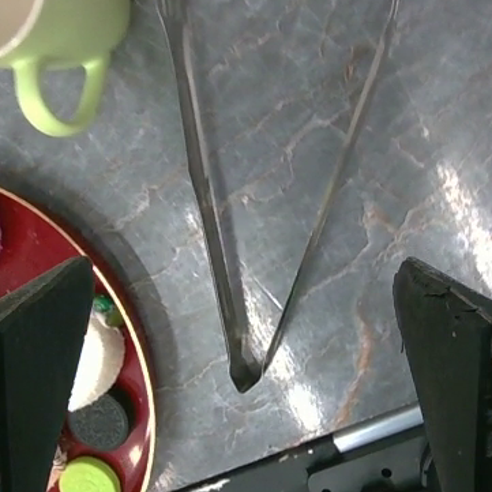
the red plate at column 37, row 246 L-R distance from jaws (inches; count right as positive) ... -5.4
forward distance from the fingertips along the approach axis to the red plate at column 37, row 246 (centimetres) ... 12.6
